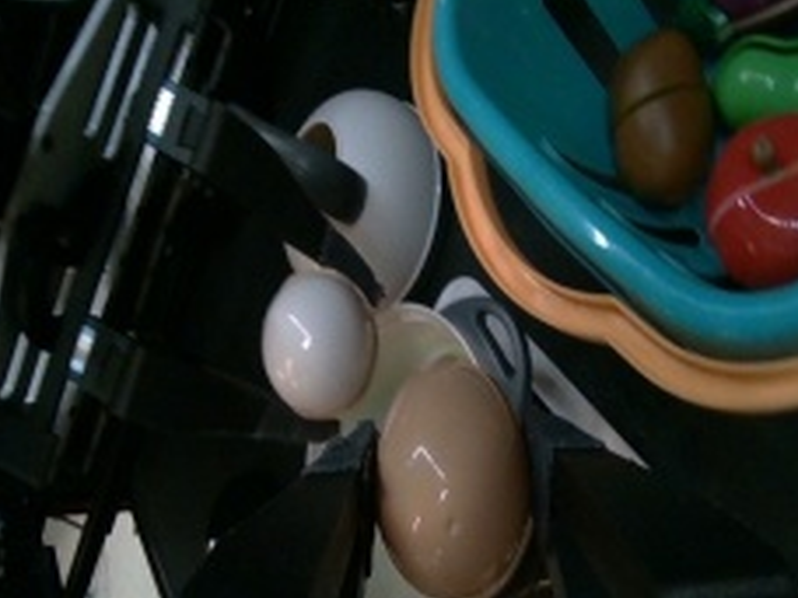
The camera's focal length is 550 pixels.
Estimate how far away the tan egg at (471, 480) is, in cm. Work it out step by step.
Physical size ≈ 3.3 cm
Edges: (379, 480), (530, 480)
Apparent size = 530 - 379 = 151 px
Depth = focal length × physical size / apparent size = 550 × 3.3 / 151 = 12.0 cm
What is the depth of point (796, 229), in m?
0.175
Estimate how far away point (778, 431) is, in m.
0.232
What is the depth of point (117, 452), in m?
0.634
